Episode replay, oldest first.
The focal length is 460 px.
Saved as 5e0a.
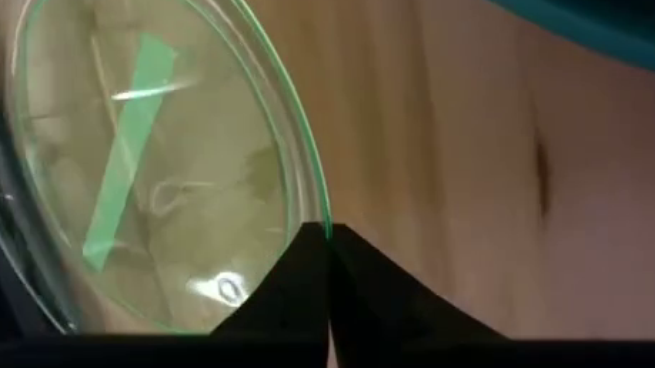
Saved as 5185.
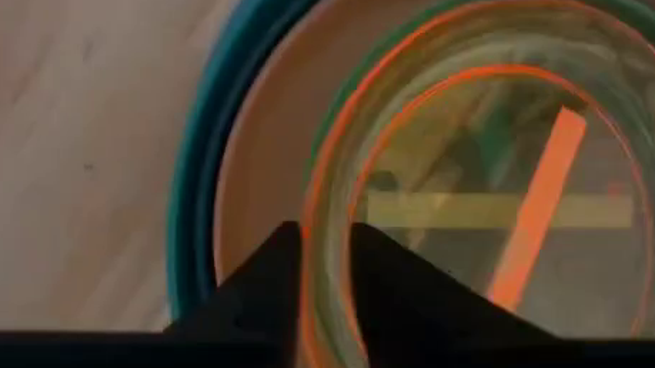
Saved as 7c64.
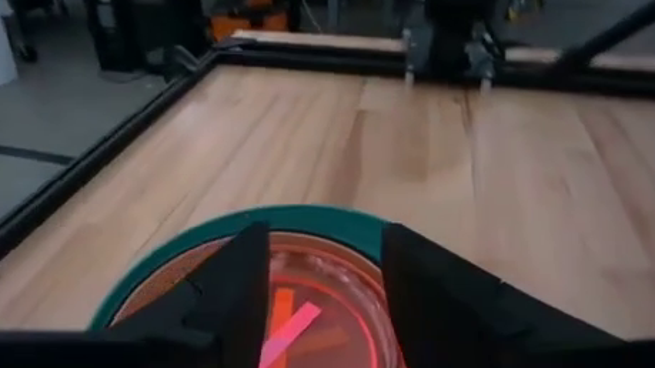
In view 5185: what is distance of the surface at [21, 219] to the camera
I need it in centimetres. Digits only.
14.7
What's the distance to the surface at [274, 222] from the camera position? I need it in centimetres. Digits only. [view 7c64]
36.0
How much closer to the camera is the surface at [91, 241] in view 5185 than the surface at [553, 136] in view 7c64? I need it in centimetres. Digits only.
42.0
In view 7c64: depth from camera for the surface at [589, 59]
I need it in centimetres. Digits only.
66.3
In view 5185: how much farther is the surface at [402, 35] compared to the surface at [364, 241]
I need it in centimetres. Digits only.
5.0
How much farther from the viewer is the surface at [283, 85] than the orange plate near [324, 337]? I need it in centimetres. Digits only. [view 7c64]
38.6
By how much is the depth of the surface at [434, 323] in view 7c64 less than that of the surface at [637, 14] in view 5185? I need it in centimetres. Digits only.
7.4
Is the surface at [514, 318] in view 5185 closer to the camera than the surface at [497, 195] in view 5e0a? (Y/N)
Y
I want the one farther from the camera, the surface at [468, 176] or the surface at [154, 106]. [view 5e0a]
surface at [154, 106]
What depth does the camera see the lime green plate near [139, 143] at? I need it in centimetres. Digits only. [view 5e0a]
15.0
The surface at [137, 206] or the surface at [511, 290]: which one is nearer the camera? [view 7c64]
surface at [511, 290]
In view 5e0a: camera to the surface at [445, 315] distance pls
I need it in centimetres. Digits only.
6.6
